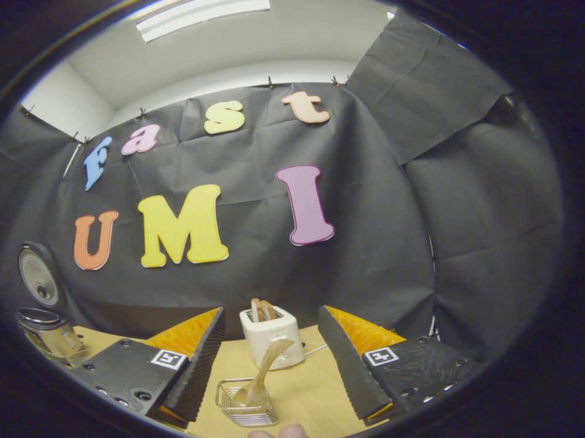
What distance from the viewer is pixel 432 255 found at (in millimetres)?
596

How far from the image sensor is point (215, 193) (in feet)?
2.231

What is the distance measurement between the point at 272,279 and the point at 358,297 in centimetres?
30.6

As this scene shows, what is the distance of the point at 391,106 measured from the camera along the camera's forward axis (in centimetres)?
68.5

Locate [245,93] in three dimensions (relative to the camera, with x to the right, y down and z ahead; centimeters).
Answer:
(-22.6, -79.4, 88.2)

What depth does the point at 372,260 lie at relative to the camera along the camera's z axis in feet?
2.076

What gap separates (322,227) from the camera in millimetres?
656

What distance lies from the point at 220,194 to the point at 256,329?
522 millimetres

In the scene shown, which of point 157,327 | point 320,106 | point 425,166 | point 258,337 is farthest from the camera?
point 320,106

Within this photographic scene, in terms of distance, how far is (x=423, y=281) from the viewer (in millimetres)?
579

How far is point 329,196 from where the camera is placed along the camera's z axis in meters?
0.695

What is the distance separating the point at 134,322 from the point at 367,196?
102.3 cm

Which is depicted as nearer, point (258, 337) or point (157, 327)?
point (258, 337)

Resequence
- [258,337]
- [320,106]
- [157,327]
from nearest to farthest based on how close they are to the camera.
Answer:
1. [258,337]
2. [157,327]
3. [320,106]

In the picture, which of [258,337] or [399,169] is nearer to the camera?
[258,337]

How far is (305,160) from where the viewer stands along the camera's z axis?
72.9 cm

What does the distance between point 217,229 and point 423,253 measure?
73.7 cm

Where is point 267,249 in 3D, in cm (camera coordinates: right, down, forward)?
(-7.9, 10.7, 62.3)

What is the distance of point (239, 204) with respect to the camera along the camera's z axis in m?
0.671

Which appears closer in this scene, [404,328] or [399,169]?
[404,328]

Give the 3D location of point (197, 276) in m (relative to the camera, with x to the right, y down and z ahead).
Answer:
(-0.308, 0.211, 0.578)

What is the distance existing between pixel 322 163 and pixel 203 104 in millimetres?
762

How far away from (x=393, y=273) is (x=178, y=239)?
2.500ft
